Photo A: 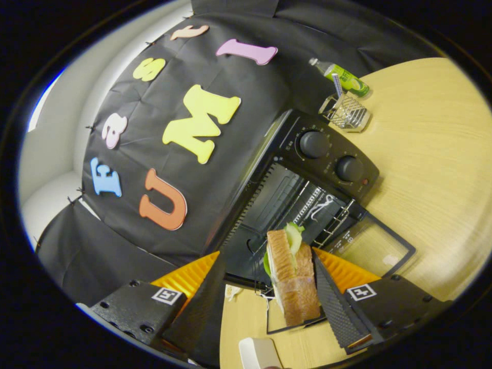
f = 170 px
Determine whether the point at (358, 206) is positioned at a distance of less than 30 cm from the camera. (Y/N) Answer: Y
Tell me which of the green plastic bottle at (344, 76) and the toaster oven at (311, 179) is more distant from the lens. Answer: the green plastic bottle
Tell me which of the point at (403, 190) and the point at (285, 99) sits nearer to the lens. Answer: the point at (403, 190)
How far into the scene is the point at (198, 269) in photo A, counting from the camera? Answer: 10.8 cm
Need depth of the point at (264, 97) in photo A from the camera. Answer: 59.9 cm
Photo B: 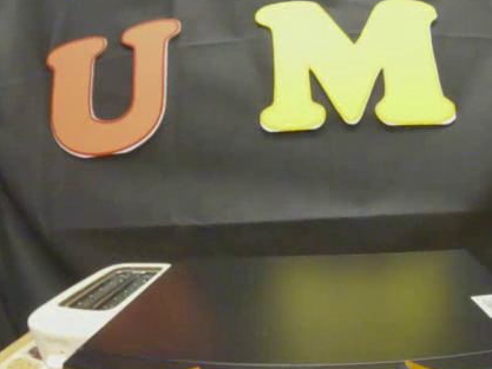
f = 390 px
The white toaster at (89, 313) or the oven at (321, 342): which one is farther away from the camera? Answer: the white toaster
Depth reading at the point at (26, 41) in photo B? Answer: 78.6 cm
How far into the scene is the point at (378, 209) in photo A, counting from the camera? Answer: 17.6 cm
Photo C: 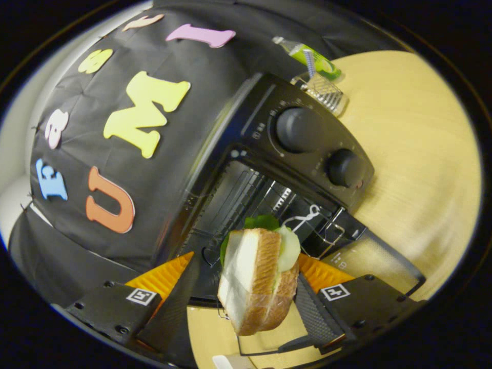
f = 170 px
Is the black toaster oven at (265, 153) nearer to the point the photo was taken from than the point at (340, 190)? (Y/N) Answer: Y
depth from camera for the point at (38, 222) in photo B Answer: 74.4 cm
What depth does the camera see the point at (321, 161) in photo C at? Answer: 11.5 cm
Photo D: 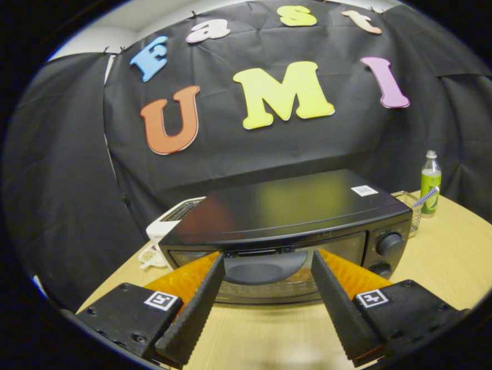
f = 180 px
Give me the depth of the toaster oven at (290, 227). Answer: 17.7 cm
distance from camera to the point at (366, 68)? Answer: 48.6 cm
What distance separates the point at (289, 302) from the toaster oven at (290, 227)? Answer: 16.3 cm
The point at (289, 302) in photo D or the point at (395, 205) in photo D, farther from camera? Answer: the point at (289, 302) in photo D
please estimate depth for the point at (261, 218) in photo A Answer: 42.8 cm
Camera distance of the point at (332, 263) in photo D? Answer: 10.9 cm
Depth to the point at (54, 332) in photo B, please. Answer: 30.4 cm
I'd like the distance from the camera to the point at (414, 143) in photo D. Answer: 49.8 cm
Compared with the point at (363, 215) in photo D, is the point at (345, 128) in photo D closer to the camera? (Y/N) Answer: N
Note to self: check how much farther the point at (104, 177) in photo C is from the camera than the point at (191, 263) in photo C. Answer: 43.3 cm
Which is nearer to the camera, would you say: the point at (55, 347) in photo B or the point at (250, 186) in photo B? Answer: the point at (55, 347) in photo B
